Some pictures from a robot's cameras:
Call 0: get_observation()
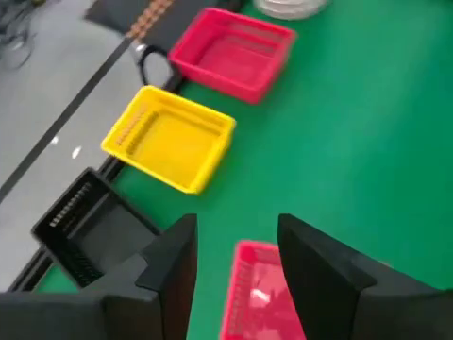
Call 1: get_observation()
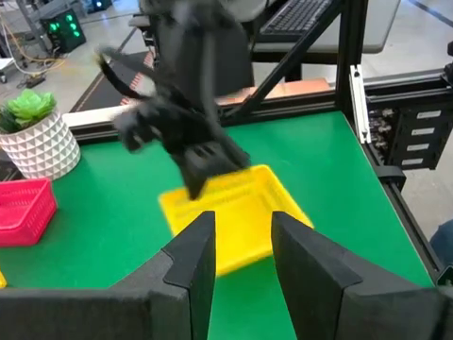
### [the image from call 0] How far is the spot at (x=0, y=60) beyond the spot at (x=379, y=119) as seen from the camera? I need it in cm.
153.7

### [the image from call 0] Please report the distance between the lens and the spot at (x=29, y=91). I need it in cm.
177.4

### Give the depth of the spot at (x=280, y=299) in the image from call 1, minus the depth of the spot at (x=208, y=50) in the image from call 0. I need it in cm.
-13.1

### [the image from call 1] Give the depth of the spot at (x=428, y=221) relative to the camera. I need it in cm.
137.0

